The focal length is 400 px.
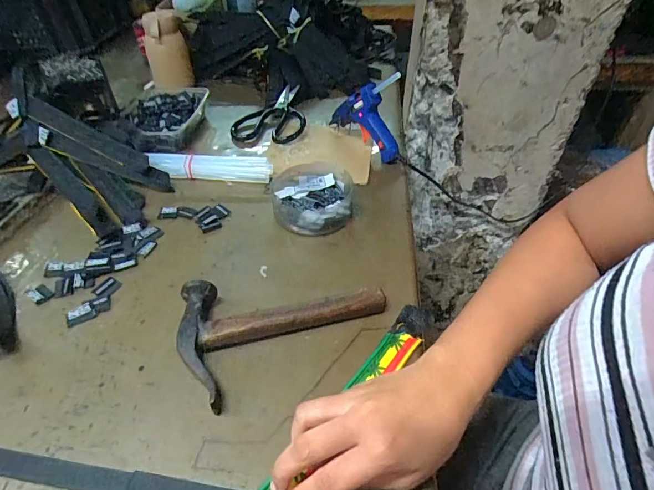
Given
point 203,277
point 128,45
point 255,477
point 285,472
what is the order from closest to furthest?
1. point 285,472
2. point 255,477
3. point 203,277
4. point 128,45

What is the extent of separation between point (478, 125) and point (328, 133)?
0.774 ft

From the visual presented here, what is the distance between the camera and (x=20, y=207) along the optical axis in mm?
495

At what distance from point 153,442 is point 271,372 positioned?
99 mm

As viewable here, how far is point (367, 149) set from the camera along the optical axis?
1.970ft

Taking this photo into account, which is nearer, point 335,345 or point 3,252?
point 335,345

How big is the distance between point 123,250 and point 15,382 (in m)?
0.163

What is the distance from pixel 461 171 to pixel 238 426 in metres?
0.452

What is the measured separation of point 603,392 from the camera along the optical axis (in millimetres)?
184

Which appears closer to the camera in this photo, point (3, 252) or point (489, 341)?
point (489, 341)

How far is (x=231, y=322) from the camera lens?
13.79 inches

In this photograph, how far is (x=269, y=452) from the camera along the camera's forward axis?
0.950ft

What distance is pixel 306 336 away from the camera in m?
0.360

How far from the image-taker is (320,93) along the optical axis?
764 millimetres

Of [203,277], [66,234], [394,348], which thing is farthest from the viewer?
[66,234]

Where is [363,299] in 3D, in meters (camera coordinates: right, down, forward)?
(0.033, 0.050, 0.367)

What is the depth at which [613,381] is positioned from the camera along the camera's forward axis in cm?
18.3

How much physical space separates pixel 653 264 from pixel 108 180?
0.569 metres

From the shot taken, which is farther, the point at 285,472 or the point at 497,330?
the point at 497,330

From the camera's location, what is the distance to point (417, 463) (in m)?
0.244

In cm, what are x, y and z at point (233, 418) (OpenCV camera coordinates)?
(-7.2, 13.4, 30.9)

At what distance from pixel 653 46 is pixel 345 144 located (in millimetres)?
728

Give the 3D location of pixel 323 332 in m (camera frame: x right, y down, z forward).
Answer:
(-0.003, 0.080, 0.363)
